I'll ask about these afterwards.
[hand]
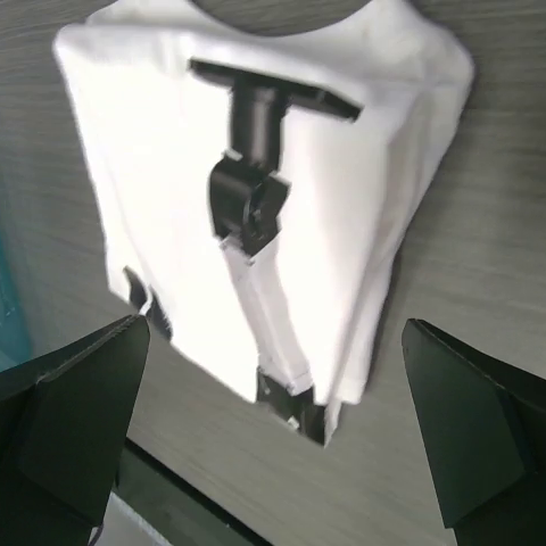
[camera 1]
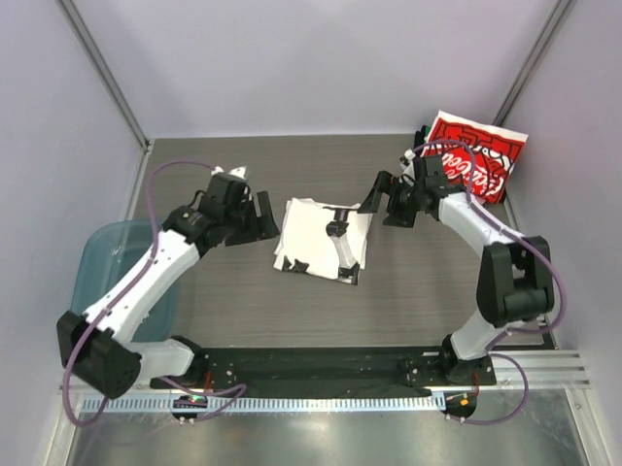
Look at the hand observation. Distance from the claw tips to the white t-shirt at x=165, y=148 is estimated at 0.161 m.
